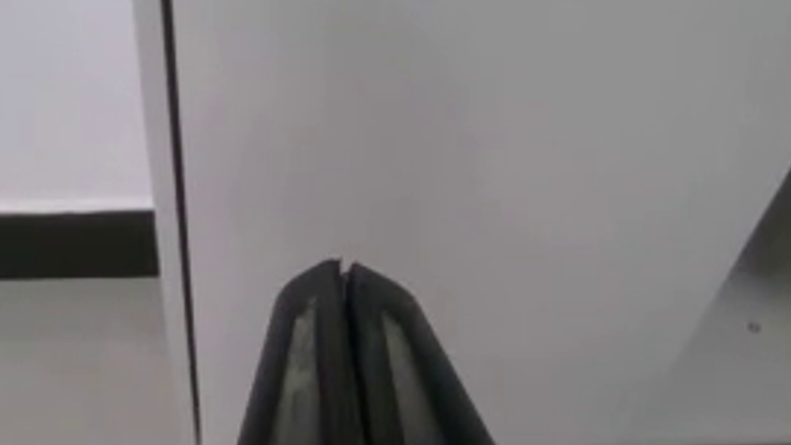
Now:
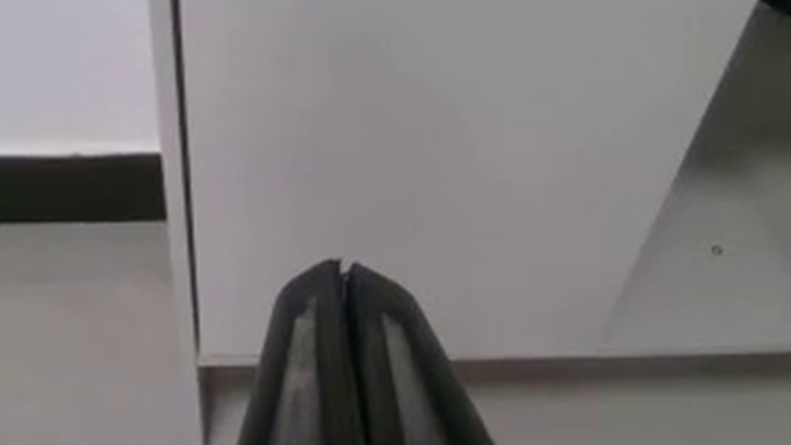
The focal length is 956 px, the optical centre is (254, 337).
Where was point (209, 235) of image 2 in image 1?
[207, 341]
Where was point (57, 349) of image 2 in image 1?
[47, 421]
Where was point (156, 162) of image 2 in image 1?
[150, 215]
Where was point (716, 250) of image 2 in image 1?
[754, 330]
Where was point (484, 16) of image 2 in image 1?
[517, 121]
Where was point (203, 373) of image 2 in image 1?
out of view
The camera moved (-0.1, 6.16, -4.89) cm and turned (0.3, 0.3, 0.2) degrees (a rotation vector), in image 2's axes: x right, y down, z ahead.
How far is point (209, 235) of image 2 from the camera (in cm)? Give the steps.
Match in image 1: (207, 341)
Lens distortion: small
Corrected for the turn = (207, 341) rotated by (-0.3, -0.3, -0.2) degrees = (202, 346)
Parallax in y = 346 − 235 = 111 px
Pixels from centre = 346 − 337 = 9 px
Depth = (focal length × move down − pixels from centre × move ahead) ÷ parallax = (956 × 6.16 − 9 × (-4.89)) ÷ 111 = (5888.96 − (-44.01)) ÷ 111 = 5932.97 ÷ 111 = 53.5 cm
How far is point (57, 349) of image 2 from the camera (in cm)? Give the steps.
Match in image 1: (47, 421)
Lens distortion: small
Corrected for the turn = (47, 421) rotated by (-0.3, -0.3, -0.2) degrees = (42, 427)
Parallax in y = 427 − 349 = 78 px
Pixels from centre = 427 − 337 = 90 px
Depth = (focal length × move down − pixels from centre × move ahead) ÷ parallax = (956 × 6.16 − 90 × (-4.89)) ÷ 78 = (5888.96 − (-440.1)) ÷ 78 = 6329.06 ÷ 78 = 81.1 cm
